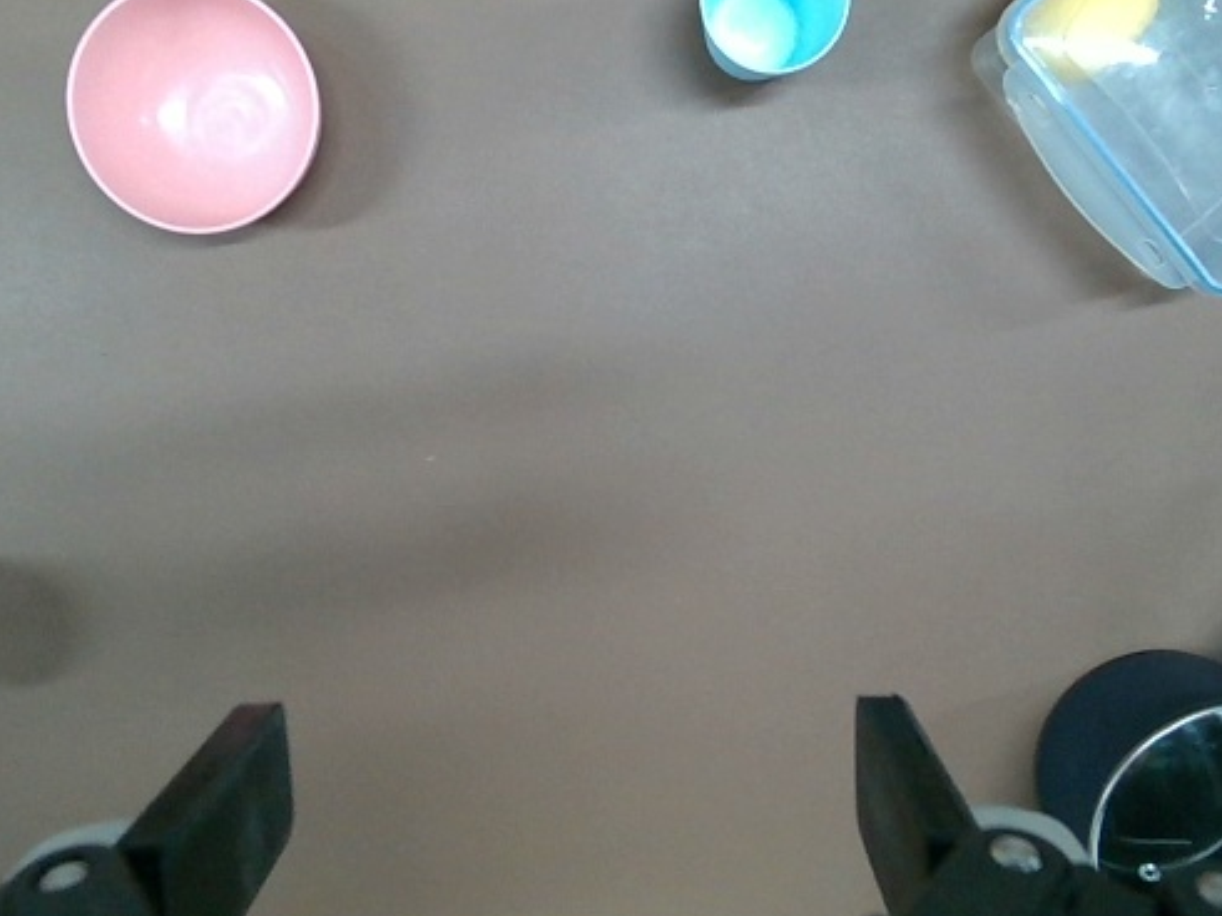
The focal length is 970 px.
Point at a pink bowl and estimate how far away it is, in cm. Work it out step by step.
Position in the image: (192, 103)
Endpoints: (65, 105), (322, 105)
Size in pixels = 322 - 65 = 257 px
True size ~ 13.3 cm
Depth = focal length * true size / size in pixels = 970 * 13.3 / 257 = 50.2 cm
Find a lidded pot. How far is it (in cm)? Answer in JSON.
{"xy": [1218, 792], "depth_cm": 58.2}
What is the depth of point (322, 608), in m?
0.599
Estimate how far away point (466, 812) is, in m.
0.616
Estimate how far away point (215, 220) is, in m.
0.538
